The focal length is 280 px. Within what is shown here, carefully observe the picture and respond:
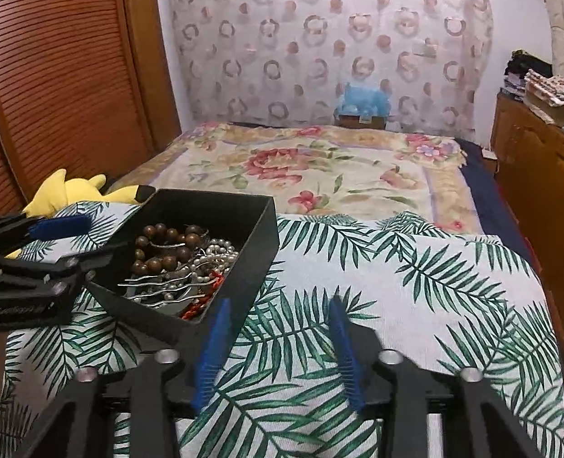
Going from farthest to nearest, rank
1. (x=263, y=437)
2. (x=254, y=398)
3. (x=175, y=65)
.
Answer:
1. (x=175, y=65)
2. (x=254, y=398)
3. (x=263, y=437)

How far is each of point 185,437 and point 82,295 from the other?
0.193m

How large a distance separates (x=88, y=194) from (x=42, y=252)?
0.410 meters

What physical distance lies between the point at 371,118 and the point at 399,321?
173.9 cm

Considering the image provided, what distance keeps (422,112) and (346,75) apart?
58.7cm

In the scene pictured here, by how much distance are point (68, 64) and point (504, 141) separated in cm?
240.6

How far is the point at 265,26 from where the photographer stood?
1595mm

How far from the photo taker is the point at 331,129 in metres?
1.282

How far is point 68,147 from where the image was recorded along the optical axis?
2.691 feet

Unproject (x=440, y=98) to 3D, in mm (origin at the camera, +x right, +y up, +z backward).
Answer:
(1079, 893, -1534)

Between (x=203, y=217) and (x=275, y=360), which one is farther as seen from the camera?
(x=203, y=217)

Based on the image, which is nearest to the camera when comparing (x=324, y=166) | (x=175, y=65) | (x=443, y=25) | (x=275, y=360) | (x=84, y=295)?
(x=275, y=360)

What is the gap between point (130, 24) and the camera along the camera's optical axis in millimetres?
918

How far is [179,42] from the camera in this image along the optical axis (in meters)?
1.780

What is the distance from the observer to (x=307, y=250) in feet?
0.858

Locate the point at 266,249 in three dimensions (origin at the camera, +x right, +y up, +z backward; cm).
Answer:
(-1.3, -1.7, -23.0)

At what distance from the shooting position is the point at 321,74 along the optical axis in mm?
1736

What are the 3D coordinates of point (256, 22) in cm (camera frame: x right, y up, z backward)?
(-17.8, 146.7, -158.7)

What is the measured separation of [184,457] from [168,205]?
232 mm

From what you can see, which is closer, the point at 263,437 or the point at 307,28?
the point at 263,437

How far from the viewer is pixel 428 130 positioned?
1.694 metres

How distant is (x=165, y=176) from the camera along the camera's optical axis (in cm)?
100.2

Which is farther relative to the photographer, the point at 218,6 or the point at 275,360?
the point at 218,6
